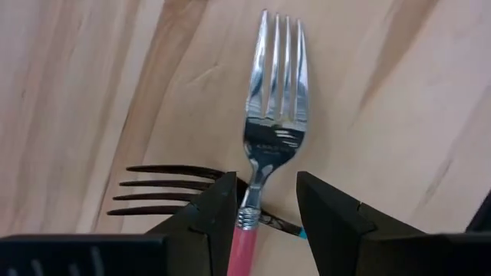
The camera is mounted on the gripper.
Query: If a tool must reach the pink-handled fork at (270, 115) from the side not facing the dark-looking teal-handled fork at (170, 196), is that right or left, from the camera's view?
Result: right
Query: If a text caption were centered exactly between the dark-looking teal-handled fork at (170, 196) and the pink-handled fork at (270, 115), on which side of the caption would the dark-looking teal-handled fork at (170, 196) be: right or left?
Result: left
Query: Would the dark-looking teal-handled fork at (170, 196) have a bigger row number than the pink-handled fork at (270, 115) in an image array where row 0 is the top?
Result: yes
